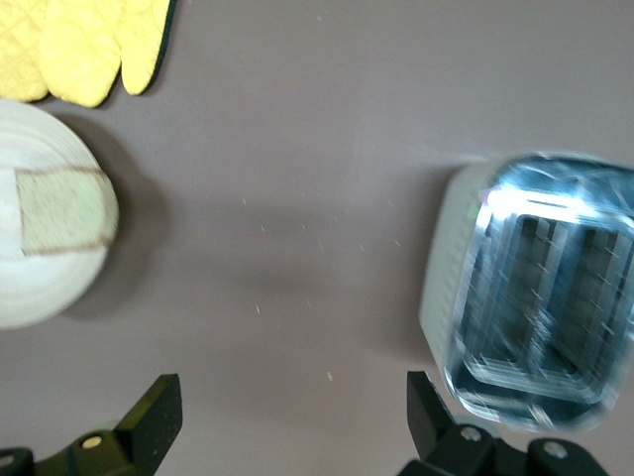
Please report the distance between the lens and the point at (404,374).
541 millimetres
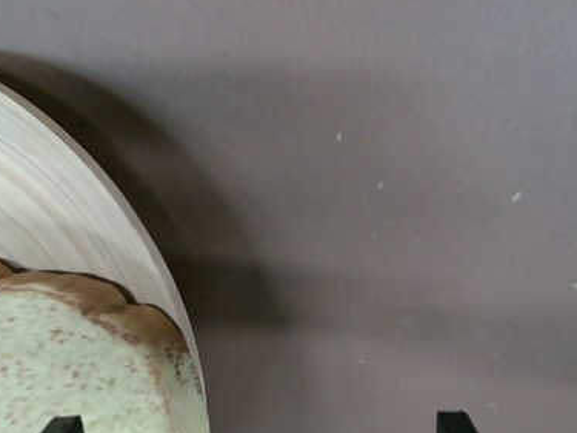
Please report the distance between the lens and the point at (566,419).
250 millimetres
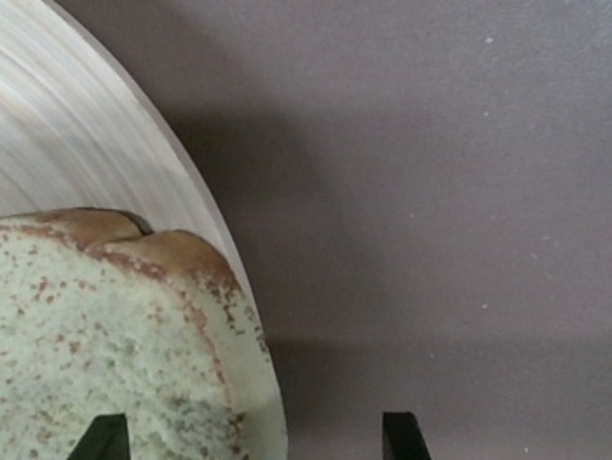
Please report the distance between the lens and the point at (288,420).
223 millimetres
